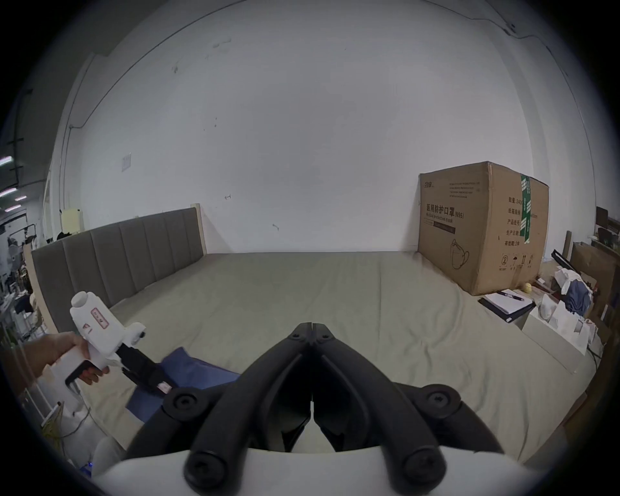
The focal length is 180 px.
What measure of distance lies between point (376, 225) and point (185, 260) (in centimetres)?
123.0

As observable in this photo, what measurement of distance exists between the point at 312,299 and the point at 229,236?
34.40 inches

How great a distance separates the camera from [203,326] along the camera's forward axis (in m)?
0.449

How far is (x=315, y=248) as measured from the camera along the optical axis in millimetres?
1161

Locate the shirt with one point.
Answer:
[197,369]

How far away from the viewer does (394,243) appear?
109.4 cm

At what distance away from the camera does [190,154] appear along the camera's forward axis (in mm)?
1076

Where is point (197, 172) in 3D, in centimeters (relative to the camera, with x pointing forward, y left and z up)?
(110.9, 81.9, 55.3)

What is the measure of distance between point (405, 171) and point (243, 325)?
115.0cm

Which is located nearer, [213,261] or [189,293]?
[189,293]

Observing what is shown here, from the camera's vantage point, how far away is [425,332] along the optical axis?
386 millimetres

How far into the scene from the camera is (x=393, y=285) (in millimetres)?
648

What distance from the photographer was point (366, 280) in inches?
28.32

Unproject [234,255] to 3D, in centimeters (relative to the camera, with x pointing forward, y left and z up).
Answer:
(114.4, 49.1, -4.9)

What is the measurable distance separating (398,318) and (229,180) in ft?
3.972

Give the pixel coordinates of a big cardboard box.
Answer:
(480,229)

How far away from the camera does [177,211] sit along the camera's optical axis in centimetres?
95.1

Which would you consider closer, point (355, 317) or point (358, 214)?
point (355, 317)

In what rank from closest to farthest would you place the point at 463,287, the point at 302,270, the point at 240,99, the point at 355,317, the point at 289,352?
1. the point at 289,352
2. the point at 355,317
3. the point at 463,287
4. the point at 302,270
5. the point at 240,99

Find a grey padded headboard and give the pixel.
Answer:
(118, 254)
